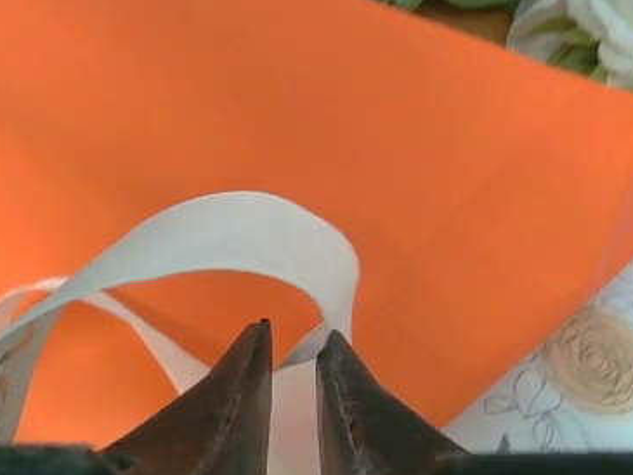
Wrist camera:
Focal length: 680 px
### Depth to the surface at column 628, row 255, please.
(a) 215 mm (b) 366 mm
a

### Say the depth of the surface at column 307, row 186.
(a) 205 mm (b) 103 mm
a

### distance camera the surface at column 493, row 430
(a) 1352 mm (b) 215 mm (c) 733 mm (d) 397 mm
b

### how far the surface at column 587, row 200 from the surface at column 23, row 260
(a) 94 mm (b) 304 mm (c) 169 mm (d) 547 mm
c

### Would the surface at column 587, row 200 be more than 100 mm from the camera in this shot?
(a) Yes (b) No
a

### How far from the surface at column 493, row 430 is the surface at column 307, row 186?
(a) 97 mm (b) 46 mm (c) 22 mm (d) 205 mm
a

